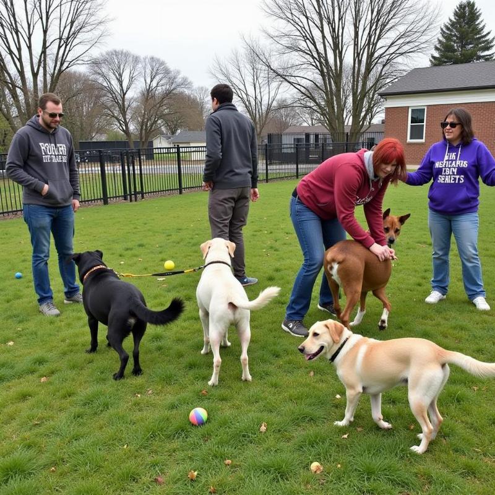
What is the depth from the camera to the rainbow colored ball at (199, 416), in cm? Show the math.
Edge pixels: (188, 417), (207, 417)
Actual span across the line of sight ≈ 13.6 cm
Span in the image = 207 - 188 = 19 px
Focal length ≈ 410 px
Distance from the camera = focal length * actual span / span in the image = 410 * 13.6 / 19 = 293.5 cm
